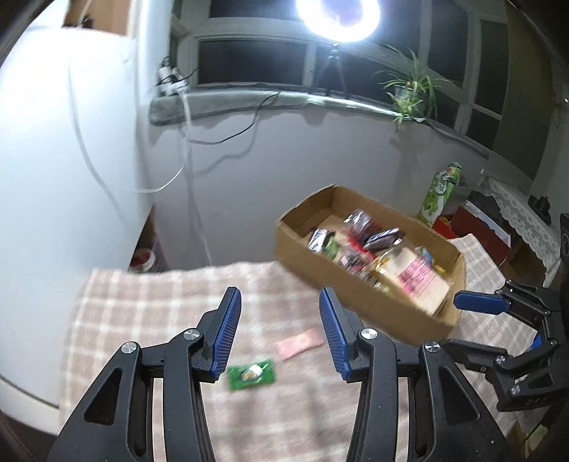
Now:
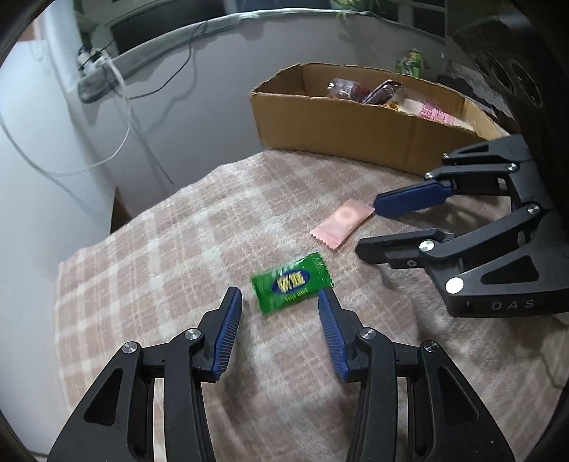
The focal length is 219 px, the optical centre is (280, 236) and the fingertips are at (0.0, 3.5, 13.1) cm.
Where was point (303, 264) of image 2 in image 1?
[261, 363]
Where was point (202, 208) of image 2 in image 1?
[216, 295]
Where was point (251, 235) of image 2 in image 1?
[240, 329]
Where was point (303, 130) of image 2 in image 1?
[304, 266]
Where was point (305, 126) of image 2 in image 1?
[306, 265]
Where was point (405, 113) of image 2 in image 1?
[377, 285]
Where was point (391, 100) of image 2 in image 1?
[386, 254]
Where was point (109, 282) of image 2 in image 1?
[136, 311]
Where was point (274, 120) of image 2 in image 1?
[287, 250]
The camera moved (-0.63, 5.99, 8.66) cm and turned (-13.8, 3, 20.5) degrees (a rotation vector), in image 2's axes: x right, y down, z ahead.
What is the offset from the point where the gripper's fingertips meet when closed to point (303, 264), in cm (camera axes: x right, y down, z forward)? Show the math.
In image 1: (261, 363)
Lens distortion: too large to triangulate
Estimated depth ≈ 13.0 cm
Right of the camera = (x − centre x) × depth ÷ focal length = (303 − 280) × 13.0 ÷ 219 = 1.4 cm
Down from the camera = (y − centre y) × depth ÷ focal length = (264 − 236) × 13.0 ÷ 219 = 1.7 cm
From the fingertips = (right, down, depth) − fingertips = (1.4, 1.7, 13.0) − (0.0, 3.5, 13.1) = (1.4, -1.8, -0.1) cm
Between the fingers? maybe
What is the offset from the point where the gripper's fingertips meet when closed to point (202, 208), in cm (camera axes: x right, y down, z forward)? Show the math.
In image 1: (216, 295)
Lens distortion: too large to triangulate
Estimated depth ≈ 17.6 cm
Right of the camera ≈ -6.6 cm
Down from the camera ≈ -2.3 cm
From the fingertips = (right, down, depth) − fingertips = (-6.6, -2.3, 17.6) − (0.0, 3.5, 13.1) = (-6.6, -5.8, 4.5) cm
Between the fingers? no
